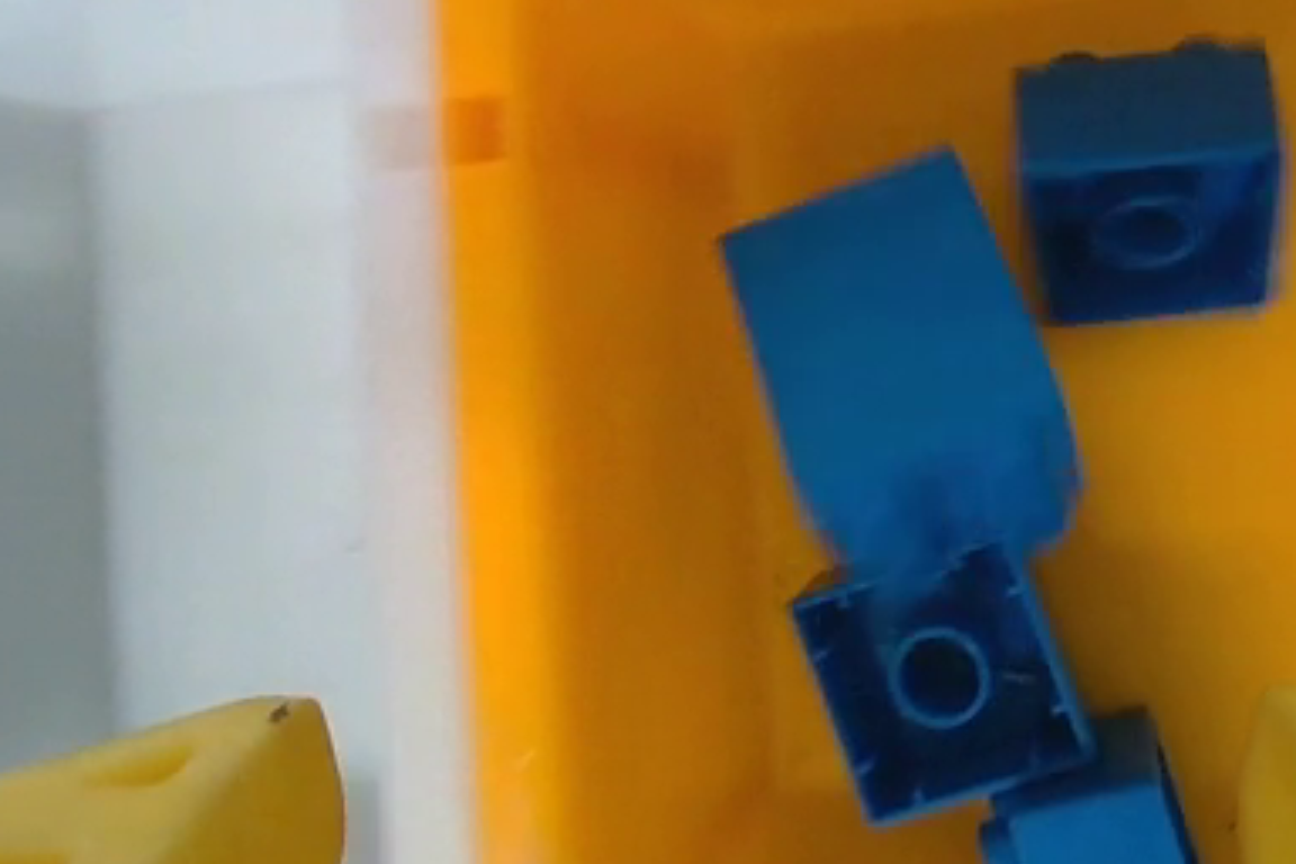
[request] Is the blue lego seen at (1152, 156) narrow enough to fit between fingers that open to 5 cm?
[reply] Yes.
[request] Identify the direction, left or right, in which the blue lego seen at (1152, 156) must move to be horizontally centred in the picture.
[reply] Left.
